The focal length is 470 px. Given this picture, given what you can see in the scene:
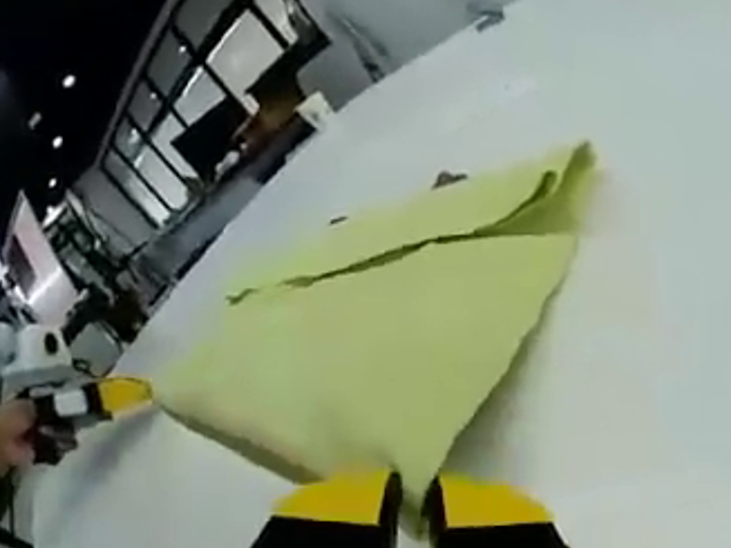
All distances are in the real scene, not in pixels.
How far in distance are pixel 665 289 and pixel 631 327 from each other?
19mm

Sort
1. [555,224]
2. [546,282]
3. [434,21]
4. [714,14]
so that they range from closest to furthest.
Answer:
[546,282] < [555,224] < [714,14] < [434,21]

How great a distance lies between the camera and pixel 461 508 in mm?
87

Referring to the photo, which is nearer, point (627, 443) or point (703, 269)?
point (627, 443)

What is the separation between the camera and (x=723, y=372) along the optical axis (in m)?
0.104

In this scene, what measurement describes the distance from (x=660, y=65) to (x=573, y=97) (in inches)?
2.84

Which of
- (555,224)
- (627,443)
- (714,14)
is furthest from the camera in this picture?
(714,14)

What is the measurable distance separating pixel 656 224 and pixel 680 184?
0.027m

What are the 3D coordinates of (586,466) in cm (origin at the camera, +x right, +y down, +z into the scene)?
(6.2, 5.5, 11.5)

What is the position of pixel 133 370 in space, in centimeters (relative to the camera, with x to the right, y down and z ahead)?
(-28.1, 11.7, 51.2)

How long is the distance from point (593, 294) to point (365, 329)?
10.5 centimetres

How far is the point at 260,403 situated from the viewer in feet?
0.771

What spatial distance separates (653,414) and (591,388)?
0.025 m

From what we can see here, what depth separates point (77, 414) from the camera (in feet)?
1.088

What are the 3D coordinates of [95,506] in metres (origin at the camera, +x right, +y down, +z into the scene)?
(-0.217, 0.185, 0.296)

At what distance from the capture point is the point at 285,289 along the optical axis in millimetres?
344

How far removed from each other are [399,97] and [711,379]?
685mm

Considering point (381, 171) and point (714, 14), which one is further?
point (381, 171)

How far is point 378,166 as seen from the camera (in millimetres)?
472

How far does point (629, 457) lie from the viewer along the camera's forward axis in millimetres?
108

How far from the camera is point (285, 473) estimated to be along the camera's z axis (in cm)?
19.6

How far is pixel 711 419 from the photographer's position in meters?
0.097

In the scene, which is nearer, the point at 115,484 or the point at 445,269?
the point at 445,269
